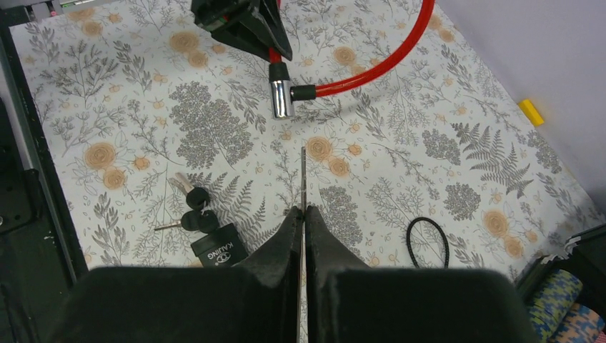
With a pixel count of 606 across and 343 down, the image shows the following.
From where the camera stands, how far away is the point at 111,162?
1.369 feet

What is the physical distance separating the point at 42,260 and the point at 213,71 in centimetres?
33.6

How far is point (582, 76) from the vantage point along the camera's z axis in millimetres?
455

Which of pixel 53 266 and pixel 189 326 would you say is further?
pixel 53 266

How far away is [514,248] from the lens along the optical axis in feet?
1.485

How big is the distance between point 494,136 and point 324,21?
0.354 m

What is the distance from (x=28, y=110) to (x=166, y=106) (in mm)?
182

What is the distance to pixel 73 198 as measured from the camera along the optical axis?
39.5 centimetres

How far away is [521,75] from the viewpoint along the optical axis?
20.95 inches

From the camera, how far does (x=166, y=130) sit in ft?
1.452

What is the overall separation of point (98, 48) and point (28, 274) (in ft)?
1.094

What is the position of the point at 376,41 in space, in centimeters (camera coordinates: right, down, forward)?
(12.6, -24.0, 55.1)

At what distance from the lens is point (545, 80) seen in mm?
502

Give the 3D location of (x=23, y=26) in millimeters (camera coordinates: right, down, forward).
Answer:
(-431, -226, 468)

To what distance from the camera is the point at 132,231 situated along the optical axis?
392 mm

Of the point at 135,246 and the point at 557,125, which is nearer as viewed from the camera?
the point at 135,246

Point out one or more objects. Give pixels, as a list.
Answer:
- key (303, 171)

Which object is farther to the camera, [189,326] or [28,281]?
[28,281]
